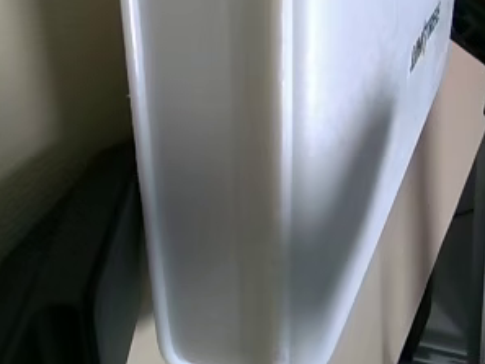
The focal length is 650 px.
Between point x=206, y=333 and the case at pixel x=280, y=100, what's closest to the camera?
The case at pixel x=280, y=100.
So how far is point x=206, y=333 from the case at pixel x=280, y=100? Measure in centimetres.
4.4 cm.
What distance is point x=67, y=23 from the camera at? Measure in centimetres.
10.9 cm.
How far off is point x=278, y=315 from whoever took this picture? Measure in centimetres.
9.9 cm.
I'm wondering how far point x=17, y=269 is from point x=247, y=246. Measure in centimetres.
3.1 cm.
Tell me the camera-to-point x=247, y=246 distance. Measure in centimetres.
9.6 cm.
